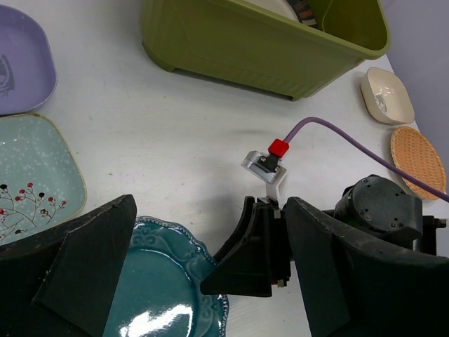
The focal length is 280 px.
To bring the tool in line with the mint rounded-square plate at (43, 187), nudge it left.
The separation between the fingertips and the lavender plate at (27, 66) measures 33.4 centimeters.
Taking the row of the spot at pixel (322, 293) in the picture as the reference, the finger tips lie above it.
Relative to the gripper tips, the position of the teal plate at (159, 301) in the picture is lower.
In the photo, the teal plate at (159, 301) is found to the left of the gripper.
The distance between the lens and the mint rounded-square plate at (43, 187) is 30.1 centimeters.
